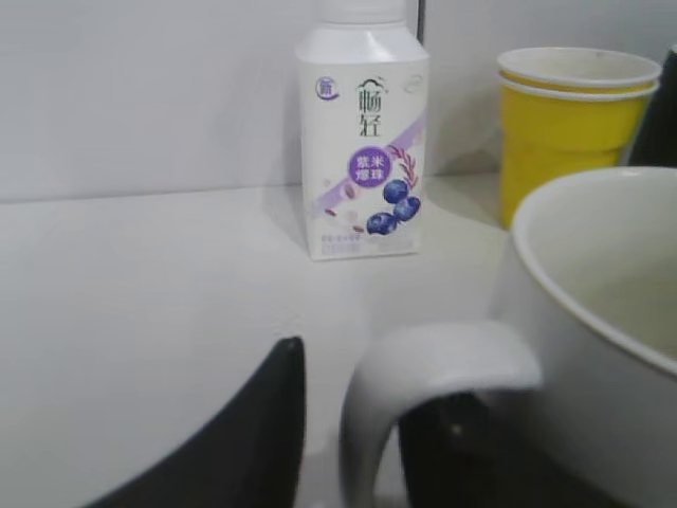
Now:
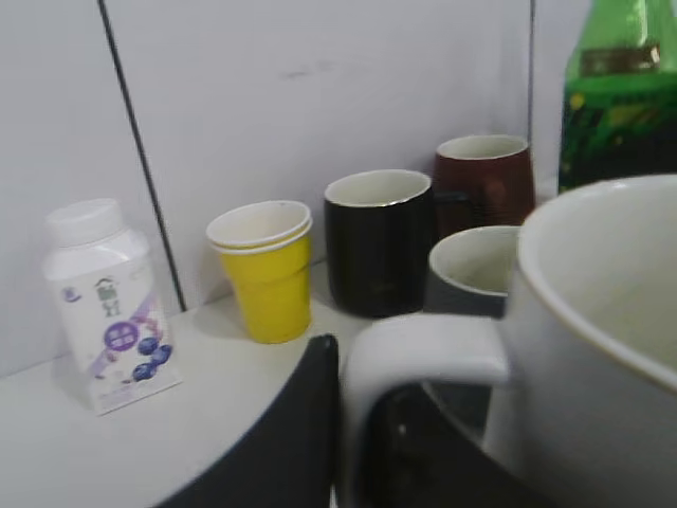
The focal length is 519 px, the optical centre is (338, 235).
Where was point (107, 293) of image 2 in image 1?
[370, 102]
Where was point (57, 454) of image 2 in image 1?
[266, 289]
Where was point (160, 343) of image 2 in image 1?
[410, 193]
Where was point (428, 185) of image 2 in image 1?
out of view
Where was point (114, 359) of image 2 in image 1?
[353, 195]
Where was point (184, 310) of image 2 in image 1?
hidden
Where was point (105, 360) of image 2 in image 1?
[341, 193]
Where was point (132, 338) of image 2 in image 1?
[381, 174]
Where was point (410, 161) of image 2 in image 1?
out of view
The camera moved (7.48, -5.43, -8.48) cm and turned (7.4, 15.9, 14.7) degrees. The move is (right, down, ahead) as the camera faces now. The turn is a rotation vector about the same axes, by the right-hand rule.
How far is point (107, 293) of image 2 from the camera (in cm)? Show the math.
Match in image 1: (370, 102)
Lens distortion: small
With the camera's turn undone = (370, 102) rotated by (-7.4, -15.9, -14.7) degrees = (200, 183)
Parallax in y = 183 − 293 = -110 px
Pixels from centre = 183 − 235 = -52 px
Depth = (focal length × move down − pixels from centre × move ahead) / parallax = (519 × (-5.43) − (-52) × (-8.48)) / (-110) = (-2818.17 − 440.96) / (-110) = -3259.13 / (-110) = 29.6 cm
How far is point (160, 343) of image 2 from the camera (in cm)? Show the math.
Match in image 1: (410, 193)
Lens distortion: small
With the camera's turn undone = (410, 193) rotated by (-7.4, -15.9, -14.7) degrees = (262, 261)
Parallax in x = 262 − 160 = 102 px
Pixels from centre = 262 − 338 = -76 px
Depth = (focal length × move right − pixels from centre × move ahead) / parallax = (519 × 7.48 − (-76) × (-8.48)) / 102 = (3882.12 − 644.48) / 102 = 3237.64 / 102 = 31.7 cm
